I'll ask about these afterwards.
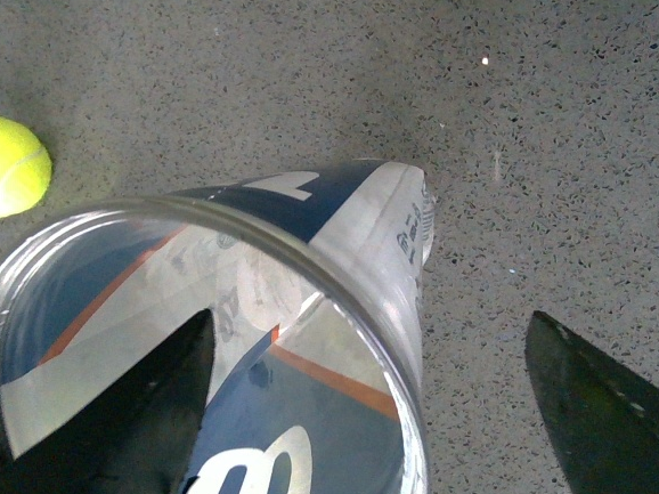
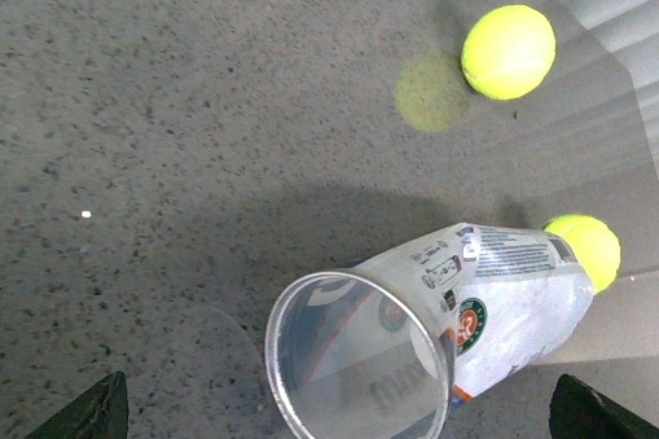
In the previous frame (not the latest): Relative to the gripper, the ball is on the left.
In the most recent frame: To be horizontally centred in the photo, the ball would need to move left.
